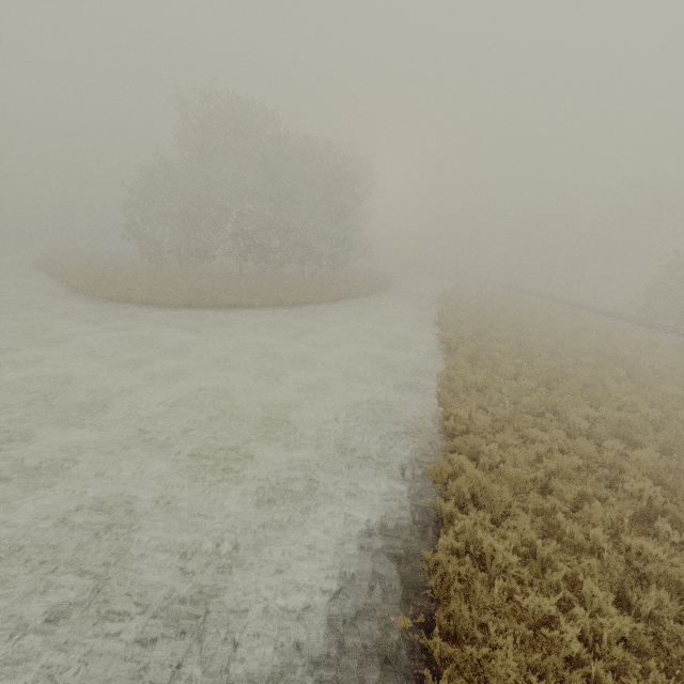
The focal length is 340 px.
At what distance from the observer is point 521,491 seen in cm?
681

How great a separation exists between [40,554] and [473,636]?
6.58m

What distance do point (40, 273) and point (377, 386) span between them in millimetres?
34711

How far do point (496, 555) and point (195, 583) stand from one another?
14.9 feet

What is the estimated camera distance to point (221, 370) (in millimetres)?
13148

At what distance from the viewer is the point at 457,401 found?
10359mm

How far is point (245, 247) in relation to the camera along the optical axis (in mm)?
31047

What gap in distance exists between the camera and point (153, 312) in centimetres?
2009

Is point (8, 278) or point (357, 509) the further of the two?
point (8, 278)

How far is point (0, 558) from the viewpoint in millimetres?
5297

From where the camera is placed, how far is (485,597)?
14.7ft

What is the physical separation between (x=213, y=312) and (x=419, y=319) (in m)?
14.0

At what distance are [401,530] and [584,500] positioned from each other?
3954 mm

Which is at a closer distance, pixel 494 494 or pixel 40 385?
pixel 494 494

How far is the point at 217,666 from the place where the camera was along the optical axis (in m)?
4.11

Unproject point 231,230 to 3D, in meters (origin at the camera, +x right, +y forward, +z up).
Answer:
(-10.25, 31.69, 10.35)

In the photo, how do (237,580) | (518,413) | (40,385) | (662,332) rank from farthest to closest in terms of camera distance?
(662,332) → (40,385) → (518,413) → (237,580)

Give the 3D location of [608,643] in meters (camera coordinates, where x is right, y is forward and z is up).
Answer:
(3.22, 4.13, -3.65)

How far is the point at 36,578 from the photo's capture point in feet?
16.5

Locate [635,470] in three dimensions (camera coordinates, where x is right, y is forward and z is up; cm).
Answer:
(643, 750, -282)

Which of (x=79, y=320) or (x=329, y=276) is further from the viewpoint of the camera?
(x=329, y=276)

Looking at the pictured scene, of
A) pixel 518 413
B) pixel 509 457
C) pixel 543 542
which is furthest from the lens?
pixel 518 413

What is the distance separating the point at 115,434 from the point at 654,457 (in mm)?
12978
